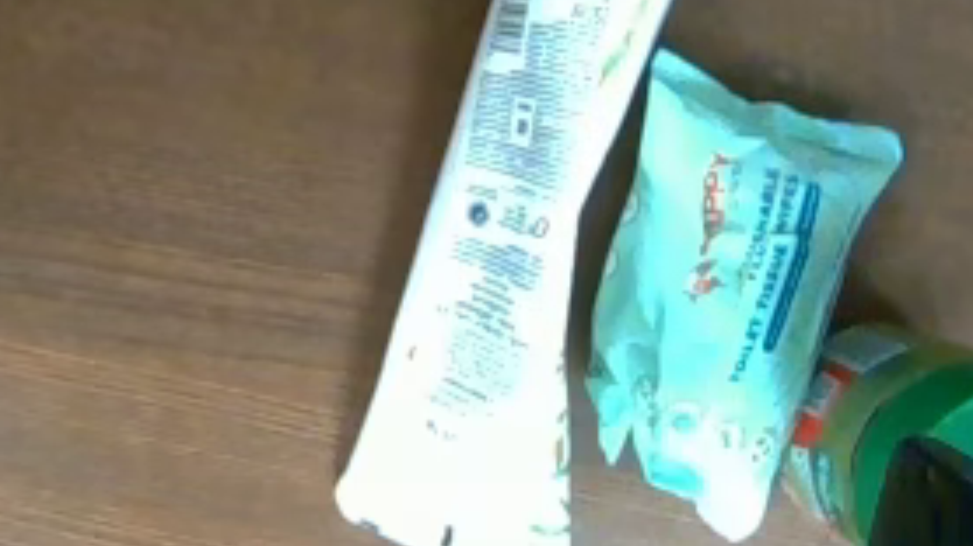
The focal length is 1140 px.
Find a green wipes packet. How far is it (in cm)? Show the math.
Pixel: (764, 176)
Opposite edges: (648, 481), (778, 108)
Apparent span = √((778 − 648)² + (481 − 108)²) = 395 px
True span ≈ 11.5 cm
Distance = focal length × true span / apparent span = 1140 × 11.5 / 395 = 33.2 cm
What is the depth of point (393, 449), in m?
0.337
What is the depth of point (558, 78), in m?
0.313
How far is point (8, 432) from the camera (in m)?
0.353
